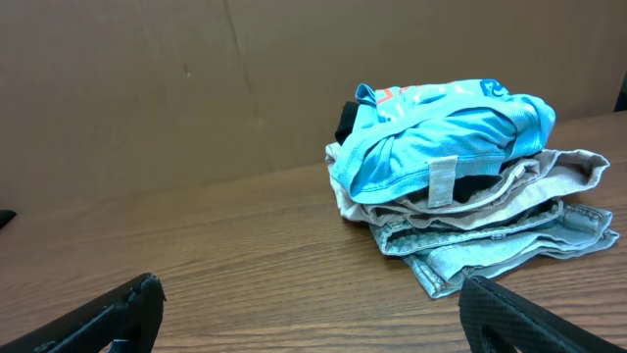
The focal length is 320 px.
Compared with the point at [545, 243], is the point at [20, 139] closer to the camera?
no
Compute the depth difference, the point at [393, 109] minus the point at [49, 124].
Just about -19.4 centimetres.
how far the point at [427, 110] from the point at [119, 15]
My estimate is 50.7 centimetres.
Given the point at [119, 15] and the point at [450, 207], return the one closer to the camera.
The nearer one is the point at [450, 207].
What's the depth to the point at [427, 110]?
Its depth is about 34.2 centimetres.
